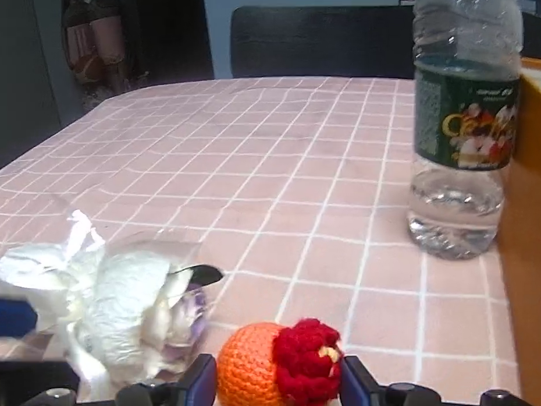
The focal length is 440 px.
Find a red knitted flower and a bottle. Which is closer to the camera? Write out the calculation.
Red knitted flower: at (307, 356), depth ≈ 14.2 cm
Bottle: at (468, 20), depth ≈ 18.7 cm
Comparison: 14.2 < 18.7
Closer: red knitted flower
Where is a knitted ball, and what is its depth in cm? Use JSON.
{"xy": [249, 393], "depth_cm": 14.7}
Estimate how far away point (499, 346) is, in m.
0.20
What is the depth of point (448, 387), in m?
0.19
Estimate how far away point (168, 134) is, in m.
0.51
